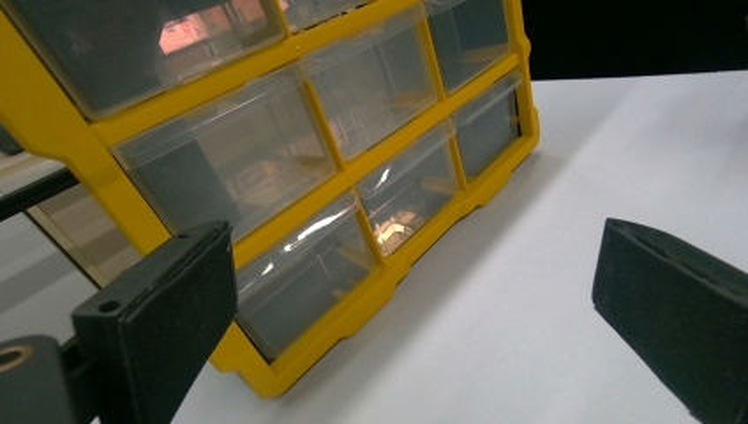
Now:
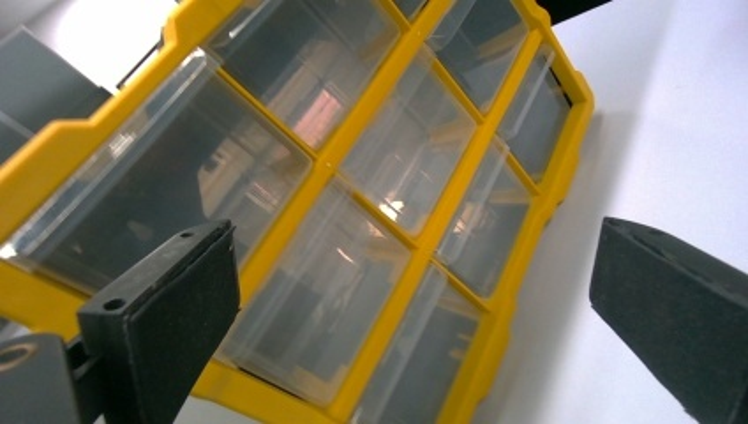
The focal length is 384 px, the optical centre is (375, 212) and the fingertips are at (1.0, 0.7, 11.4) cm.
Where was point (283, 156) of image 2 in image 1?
[258, 29]
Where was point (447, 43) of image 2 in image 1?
[441, 11]
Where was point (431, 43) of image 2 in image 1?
[427, 3]
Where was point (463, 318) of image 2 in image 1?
[358, 267]
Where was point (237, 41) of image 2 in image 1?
out of view
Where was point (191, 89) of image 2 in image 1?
out of view
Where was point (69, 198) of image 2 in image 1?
out of view
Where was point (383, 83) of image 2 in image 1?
[376, 11]
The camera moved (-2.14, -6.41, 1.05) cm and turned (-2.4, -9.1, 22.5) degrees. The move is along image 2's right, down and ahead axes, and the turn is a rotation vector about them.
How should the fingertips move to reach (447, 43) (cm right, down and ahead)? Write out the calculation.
Match in image 1: (441, 11)
Lens distortion: small
Without the rotation = (441, 11) rotated by (2.4, 9.1, -22.5) degrees = (416, -37)
Shift in y = -37 - 43 = -80 px
Pixels from centre = -37 - 212 = -249 px
Depth = (focal length * move down - pixels from centre * move ahead) / shift = (384 * (-6.41) - (-249) * 1.05) / (-80) = (-2461.44 - (-261.45)) / (-80) = -2199.99 / (-80) = 27.5 cm
Right of the camera = (x - centre x) * depth / focal length = (447 - 375) * 27.5 / 384 = 5.2 cm
Down from the camera = (y - centre y) * depth / focal length = (43 - 212) * 27.5 / 384 = -12.1 cm
Offset = (right, down, depth) - fingertips = (5.2, -12.1, 27.5) - (1.0, 0.7, 11.4) = (4.2, -12.8, 16.1) cm
Is that point where the fingertips would close? no
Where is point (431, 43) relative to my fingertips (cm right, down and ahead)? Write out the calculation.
Match in image 1: (427, 3)
Lens distortion: small
Without the rotation = (427, 3) rotated by (2.4, 9.1, -22.5) degrees = (399, -38)
Shift in y = -38 - 43 = -81 px
Pixels from centre = -38 - 212 = -250 px
Depth = (focal length * move down - pixels from centre * move ahead) / shift = (384 * (-6.41) - (-250) * 1.05) / (-81) = (-2461.44 - (-262.5)) / (-81) = -2198.94 / (-81) = 27.1 cm
Right of the camera = (x - centre x) * depth / focal length = (431 - 375) * 27.1 / 384 = 4.0 cm
Down from the camera = (y - centre y) * depth / focal length = (43 - 212) * 27.1 / 384 = -11.9 cm
Offset = (right, down, depth) - fingertips = (4.0, -11.9, 27.1) - (1.0, 0.7, 11.4) = (3.0, -12.6, 15.7) cm
Is that point where the fingertips would close? no
